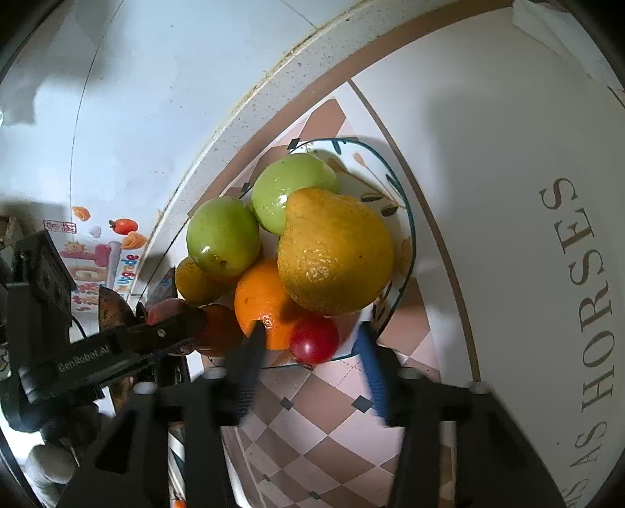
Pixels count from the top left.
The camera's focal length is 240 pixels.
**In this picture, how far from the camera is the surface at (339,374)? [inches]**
6.6 inches

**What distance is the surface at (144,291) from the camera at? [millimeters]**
641 millimeters

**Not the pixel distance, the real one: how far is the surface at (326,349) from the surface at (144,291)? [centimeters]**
75.3 centimeters

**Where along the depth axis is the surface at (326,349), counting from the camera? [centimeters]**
12.4 centimeters

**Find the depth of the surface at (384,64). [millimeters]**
155 millimeters

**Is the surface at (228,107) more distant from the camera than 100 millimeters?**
Yep

